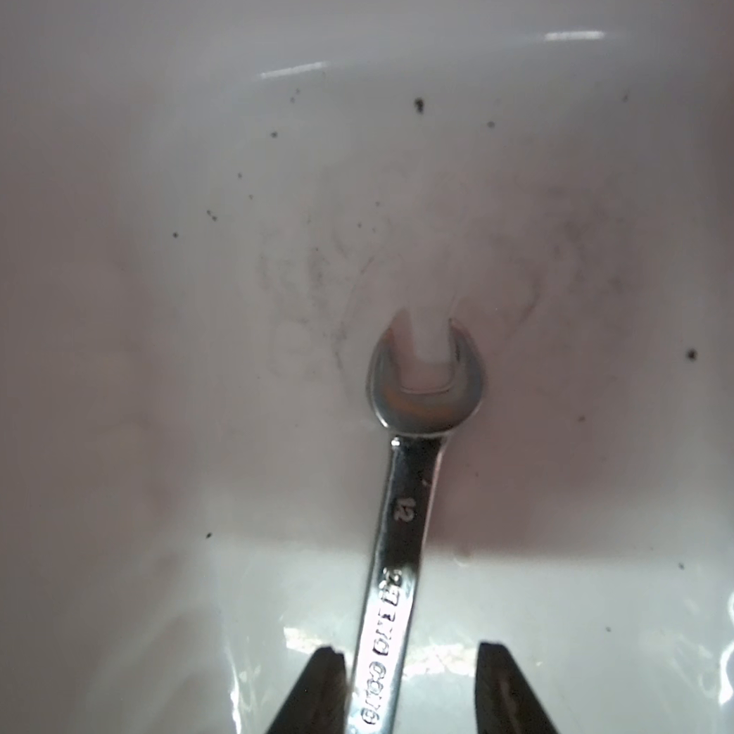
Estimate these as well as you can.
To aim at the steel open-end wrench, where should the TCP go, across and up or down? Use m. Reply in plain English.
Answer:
It needs 0.003 meters right and 0.035 meters up.
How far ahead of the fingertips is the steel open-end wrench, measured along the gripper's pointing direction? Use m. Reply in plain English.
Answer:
Approximately 0.039 meters.
